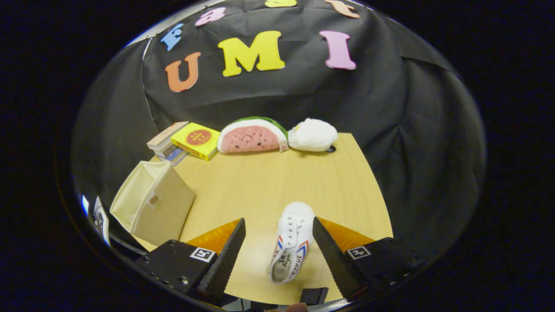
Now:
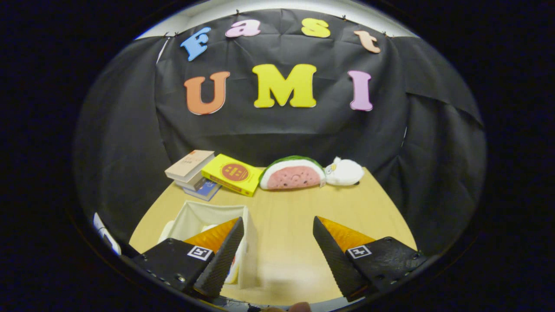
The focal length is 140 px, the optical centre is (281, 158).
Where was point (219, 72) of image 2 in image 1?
[191, 54]
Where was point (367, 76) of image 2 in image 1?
[345, 36]
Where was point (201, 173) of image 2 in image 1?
[171, 141]
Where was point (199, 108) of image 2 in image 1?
[178, 86]
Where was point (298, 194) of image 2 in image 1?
[253, 158]
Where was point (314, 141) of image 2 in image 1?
[287, 103]
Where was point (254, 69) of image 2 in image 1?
[219, 45]
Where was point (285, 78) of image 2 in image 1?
[249, 46]
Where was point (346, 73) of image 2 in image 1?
[318, 33]
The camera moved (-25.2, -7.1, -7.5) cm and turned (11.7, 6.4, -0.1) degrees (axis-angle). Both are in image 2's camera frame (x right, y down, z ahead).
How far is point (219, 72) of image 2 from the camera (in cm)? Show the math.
Match in image 1: (191, 54)
Lens distortion: too large to triangulate
Depth ≈ 64.6 cm
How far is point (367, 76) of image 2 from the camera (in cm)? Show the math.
Match in image 1: (345, 36)
Lens distortion: too large to triangulate
Depth ≈ 61.0 cm
